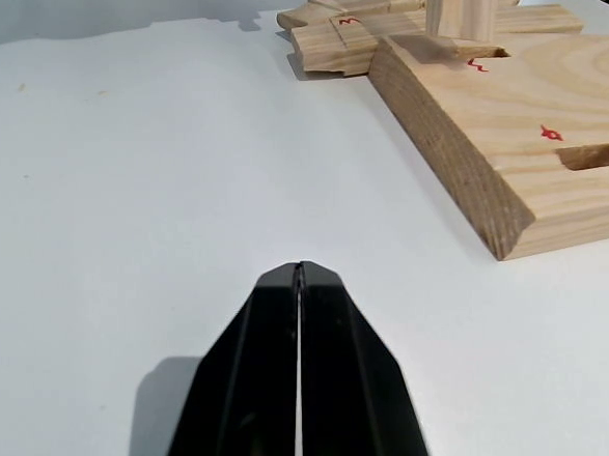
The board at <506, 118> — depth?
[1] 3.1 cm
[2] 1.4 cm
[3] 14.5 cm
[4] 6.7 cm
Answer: 3
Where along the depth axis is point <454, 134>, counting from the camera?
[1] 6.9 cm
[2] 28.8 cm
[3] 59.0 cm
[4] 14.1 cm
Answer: 4
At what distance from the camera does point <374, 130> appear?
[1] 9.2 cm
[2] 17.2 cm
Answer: 2
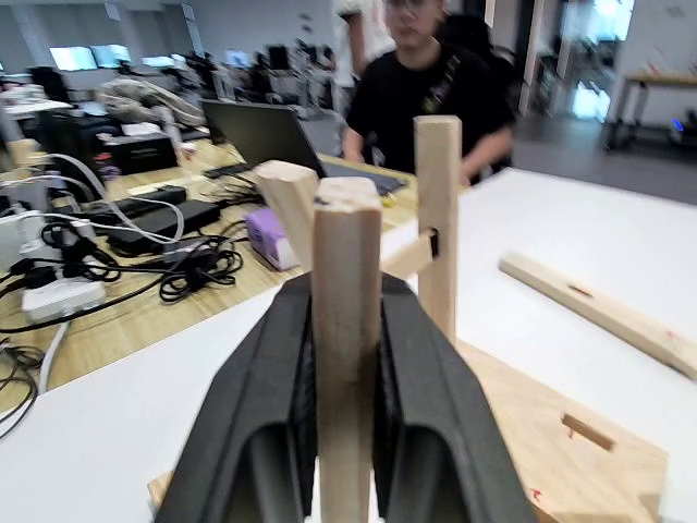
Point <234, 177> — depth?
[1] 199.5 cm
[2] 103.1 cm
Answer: 2
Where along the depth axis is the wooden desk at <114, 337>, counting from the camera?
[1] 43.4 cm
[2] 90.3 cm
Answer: 1
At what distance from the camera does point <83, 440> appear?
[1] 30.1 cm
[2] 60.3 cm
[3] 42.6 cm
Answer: 1
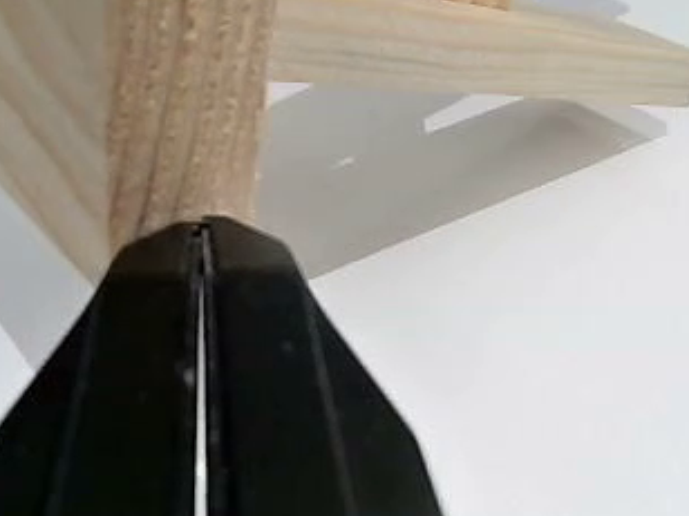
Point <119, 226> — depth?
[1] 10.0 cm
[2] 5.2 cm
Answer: 1
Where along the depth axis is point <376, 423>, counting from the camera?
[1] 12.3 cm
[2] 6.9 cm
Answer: 2
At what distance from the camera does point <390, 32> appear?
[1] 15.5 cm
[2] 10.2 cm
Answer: 1
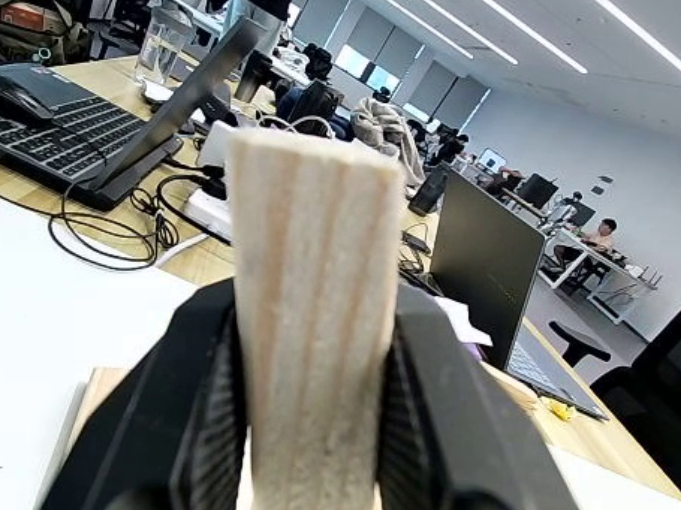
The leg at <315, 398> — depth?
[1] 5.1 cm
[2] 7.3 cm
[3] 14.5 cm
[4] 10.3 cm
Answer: 2
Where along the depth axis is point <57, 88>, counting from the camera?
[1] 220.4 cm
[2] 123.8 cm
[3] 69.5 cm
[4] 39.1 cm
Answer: 3
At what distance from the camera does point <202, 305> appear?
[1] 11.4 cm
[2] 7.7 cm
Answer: 2
